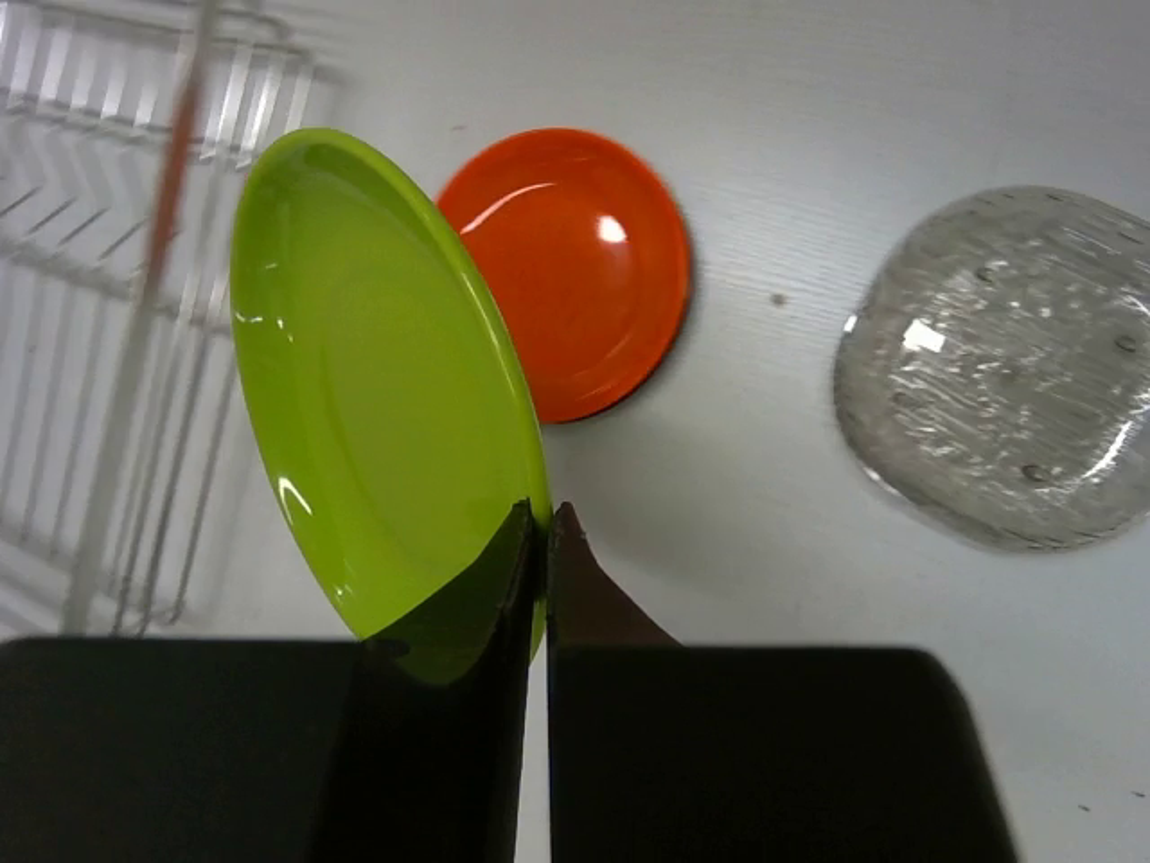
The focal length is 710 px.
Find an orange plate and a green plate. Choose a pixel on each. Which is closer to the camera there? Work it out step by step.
Orange plate: pixel (572, 232), depth: about 37.5 cm
Green plate: pixel (385, 387), depth: about 19.7 cm
Compare the depths: 19.7 < 37.5
Closer to the camera: green plate
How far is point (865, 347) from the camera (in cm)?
33.2
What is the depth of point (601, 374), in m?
0.37
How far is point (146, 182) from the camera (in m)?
0.48
